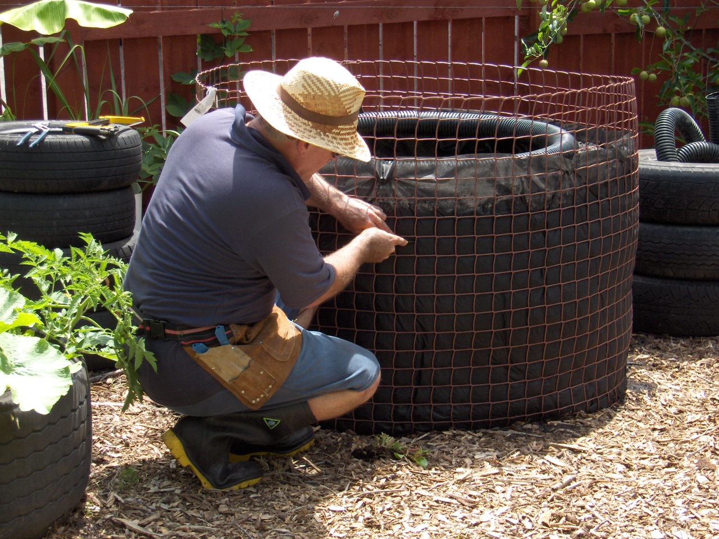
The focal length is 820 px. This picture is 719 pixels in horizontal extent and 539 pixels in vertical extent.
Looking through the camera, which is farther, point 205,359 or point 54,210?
point 54,210

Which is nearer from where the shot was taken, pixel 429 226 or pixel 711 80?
pixel 429 226

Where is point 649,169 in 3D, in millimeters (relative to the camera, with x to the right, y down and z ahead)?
(1485, -513, 4207)

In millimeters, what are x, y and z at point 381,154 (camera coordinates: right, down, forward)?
(119, -634, 4516)

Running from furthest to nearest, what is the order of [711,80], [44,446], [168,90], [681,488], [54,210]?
[711,80], [168,90], [54,210], [681,488], [44,446]

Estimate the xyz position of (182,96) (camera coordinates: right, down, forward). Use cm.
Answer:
(-125, -122, 580)

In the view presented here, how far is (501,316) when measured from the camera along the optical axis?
10.2 ft

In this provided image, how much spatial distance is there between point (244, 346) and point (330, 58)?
4022 millimetres

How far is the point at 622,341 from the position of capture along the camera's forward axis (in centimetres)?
351

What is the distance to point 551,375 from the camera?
3.27m

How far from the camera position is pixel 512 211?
3.06 m

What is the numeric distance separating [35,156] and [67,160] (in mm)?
130

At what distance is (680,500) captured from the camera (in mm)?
2836

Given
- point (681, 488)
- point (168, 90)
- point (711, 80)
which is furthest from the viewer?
point (711, 80)

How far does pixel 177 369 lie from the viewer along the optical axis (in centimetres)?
266

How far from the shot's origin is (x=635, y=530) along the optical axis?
2666mm

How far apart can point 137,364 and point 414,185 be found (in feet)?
3.85

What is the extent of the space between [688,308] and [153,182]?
3362 mm

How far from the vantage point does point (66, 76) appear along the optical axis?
5406 millimetres

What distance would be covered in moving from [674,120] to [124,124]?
2984 mm

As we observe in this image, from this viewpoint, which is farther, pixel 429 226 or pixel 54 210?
pixel 54 210

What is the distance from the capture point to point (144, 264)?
266 cm

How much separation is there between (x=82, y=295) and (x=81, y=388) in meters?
0.29
